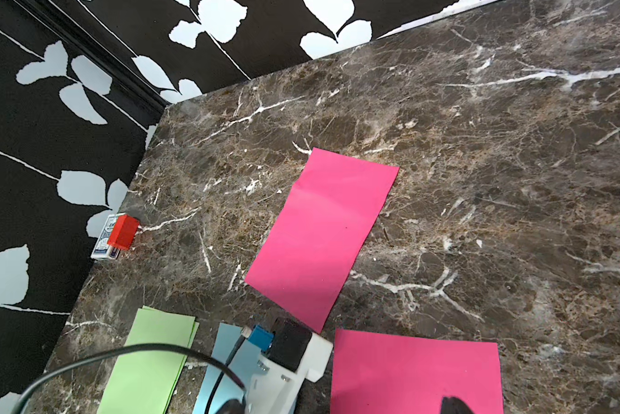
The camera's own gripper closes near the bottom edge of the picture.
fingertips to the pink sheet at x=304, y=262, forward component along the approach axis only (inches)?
10.9

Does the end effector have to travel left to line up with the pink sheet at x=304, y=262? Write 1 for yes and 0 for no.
1

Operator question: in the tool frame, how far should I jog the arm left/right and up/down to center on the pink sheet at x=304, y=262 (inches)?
1.8 left / 4.7 down

